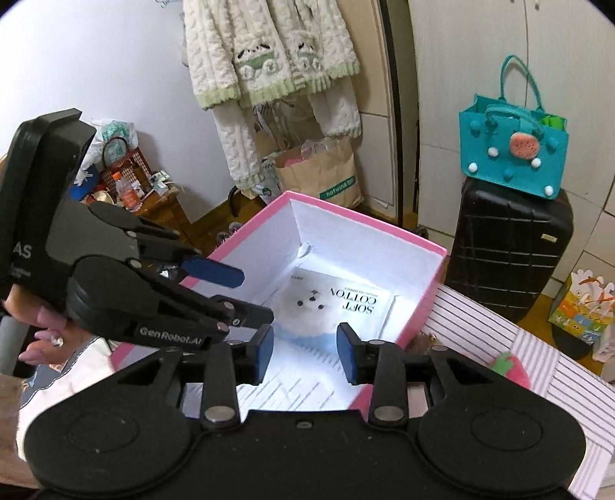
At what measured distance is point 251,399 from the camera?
0.284 m

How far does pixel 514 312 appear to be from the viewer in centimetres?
77.4

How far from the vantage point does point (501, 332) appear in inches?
10.60

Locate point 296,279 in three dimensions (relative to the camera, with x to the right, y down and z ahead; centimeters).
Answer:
(-1.0, 1.4, 36.7)

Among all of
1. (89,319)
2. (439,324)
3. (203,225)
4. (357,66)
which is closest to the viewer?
(89,319)

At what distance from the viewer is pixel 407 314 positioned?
0.310 metres

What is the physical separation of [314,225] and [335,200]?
0.802 meters

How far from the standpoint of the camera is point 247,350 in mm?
98

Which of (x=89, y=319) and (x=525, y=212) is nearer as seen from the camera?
(x=89, y=319)

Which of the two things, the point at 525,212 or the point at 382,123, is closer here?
the point at 525,212

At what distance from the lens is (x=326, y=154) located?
3.341 ft

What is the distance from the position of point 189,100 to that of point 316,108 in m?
0.645

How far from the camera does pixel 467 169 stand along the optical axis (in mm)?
639

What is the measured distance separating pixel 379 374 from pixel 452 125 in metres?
0.910

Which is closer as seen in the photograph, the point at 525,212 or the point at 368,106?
the point at 525,212

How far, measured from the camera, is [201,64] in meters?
0.615

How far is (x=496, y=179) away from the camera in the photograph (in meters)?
0.598

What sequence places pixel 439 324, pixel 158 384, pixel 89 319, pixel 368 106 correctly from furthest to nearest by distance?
pixel 368 106, pixel 439 324, pixel 89 319, pixel 158 384

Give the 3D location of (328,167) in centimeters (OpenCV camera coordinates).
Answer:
(9.5, -37.9, 104.2)

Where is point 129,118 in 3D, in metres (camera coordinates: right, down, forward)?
(-0.785, -0.672, 0.995)

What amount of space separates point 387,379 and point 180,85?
4.809ft

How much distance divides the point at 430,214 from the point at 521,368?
918 mm

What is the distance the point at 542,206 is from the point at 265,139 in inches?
47.53
